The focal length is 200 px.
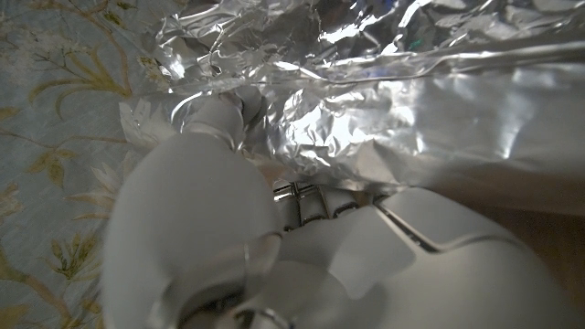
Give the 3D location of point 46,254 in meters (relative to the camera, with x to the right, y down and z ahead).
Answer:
(-0.336, 0.108, 0.283)

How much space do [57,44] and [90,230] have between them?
0.29m

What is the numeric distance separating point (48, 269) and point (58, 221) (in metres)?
0.06

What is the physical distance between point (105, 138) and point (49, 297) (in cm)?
22.3

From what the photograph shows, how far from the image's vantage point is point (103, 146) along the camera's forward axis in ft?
1.14

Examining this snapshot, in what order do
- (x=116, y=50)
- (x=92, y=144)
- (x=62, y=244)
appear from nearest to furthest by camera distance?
(x=62, y=244) < (x=92, y=144) < (x=116, y=50)

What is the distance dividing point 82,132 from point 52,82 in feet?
0.27

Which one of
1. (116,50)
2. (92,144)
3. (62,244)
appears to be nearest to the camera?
(62,244)

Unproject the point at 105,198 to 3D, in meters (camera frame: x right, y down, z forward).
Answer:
(-0.301, 0.044, 0.335)

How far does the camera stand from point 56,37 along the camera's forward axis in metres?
0.34

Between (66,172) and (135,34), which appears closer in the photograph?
(66,172)

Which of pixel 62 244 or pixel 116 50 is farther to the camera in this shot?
pixel 116 50

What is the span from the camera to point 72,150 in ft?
1.05

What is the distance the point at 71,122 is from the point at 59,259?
0.627 ft

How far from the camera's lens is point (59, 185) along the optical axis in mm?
303

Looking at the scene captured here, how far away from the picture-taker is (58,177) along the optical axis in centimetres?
30.3

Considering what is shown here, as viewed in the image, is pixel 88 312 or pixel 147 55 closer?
pixel 88 312

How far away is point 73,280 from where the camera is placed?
29.7 cm

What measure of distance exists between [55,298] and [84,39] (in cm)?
39.2

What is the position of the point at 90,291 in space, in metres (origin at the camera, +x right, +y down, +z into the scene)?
(-0.299, 0.168, 0.307)

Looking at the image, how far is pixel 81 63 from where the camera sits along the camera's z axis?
1.165ft

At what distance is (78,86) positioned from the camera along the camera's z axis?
13.53 inches

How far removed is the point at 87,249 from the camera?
0.31m
